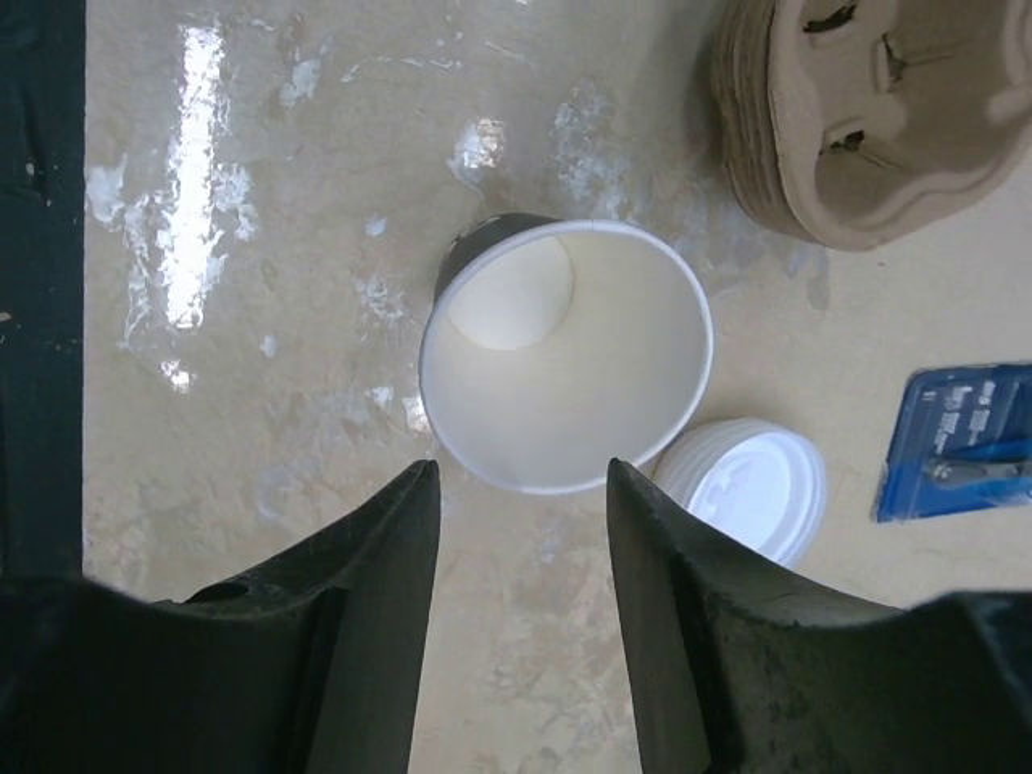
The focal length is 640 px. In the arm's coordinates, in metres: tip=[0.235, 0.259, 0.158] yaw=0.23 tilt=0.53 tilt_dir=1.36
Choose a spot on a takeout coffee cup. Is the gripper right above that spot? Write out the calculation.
Takeout coffee cup: at (565, 355)
Going straight down, the gripper lands at: (444, 308)
Offset right in the image ≈ 0.048 m
Offset up in the image ≈ -0.017 m
Image right, in the arm's axes = (cos(yaw), sin(yaw)) = (cos(0.23), sin(0.23)) = (0.974, 0.228)
Image up, in the arm's axes = (-sin(yaw), cos(yaw)) = (-0.228, 0.974)
Move = offset right * image right + offset up * image up = 0.048 * (0.974, 0.228) + (-0.017) * (-0.228, 0.974) = (0.051, -0.006) m
Goal = tip + move = (0.235, 0.259) + (0.051, -0.006) = (0.286, 0.253) m
Distance to move = sqrt(0.051^2 + (-0.006)^2) = 0.051 m
Lined up (within 0.02 m)? 0.051 >= 0.02, so no
